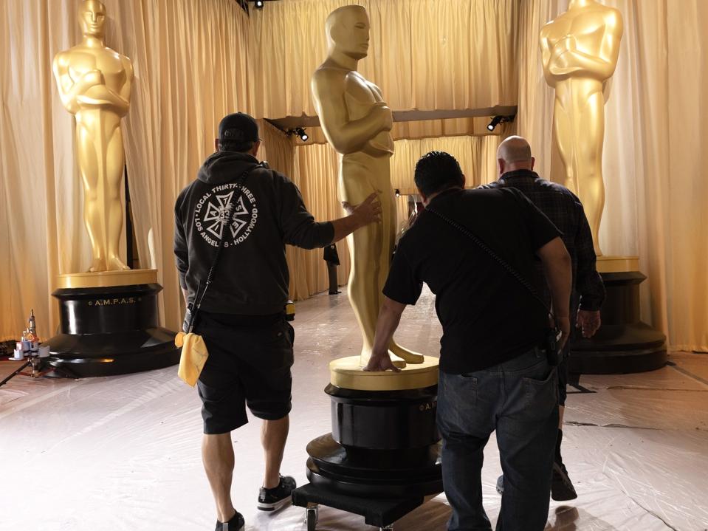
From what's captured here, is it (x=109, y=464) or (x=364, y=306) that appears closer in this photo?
(x=364, y=306)

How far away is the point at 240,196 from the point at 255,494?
1331 millimetres

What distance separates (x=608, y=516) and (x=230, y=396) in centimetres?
153

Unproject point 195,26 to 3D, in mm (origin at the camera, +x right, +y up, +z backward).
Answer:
(-2133, 3214, -8328)

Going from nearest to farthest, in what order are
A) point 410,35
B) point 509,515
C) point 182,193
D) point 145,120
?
point 509,515 → point 182,193 → point 145,120 → point 410,35

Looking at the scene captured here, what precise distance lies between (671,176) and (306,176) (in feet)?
27.8

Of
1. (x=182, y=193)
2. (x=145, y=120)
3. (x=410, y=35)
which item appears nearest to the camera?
(x=182, y=193)

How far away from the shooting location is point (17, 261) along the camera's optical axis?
6.90 meters

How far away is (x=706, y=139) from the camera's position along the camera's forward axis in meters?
5.74

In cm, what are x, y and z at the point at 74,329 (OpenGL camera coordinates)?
(-247, -57, -548)

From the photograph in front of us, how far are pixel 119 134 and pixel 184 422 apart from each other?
3169mm

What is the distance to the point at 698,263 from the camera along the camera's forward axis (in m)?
5.83

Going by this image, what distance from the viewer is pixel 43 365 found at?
211 inches

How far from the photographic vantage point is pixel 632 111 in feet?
19.4

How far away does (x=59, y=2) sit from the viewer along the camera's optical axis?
6628mm

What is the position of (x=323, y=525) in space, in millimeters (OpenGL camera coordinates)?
(-119, -1024, -2438)

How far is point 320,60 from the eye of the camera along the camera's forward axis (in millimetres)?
9551

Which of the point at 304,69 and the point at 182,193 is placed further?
the point at 304,69

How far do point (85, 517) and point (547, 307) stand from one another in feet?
6.60

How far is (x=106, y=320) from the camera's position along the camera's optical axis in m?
5.47

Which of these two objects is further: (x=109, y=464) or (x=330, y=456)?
(x=109, y=464)

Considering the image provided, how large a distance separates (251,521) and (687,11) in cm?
587

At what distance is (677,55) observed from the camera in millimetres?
5756
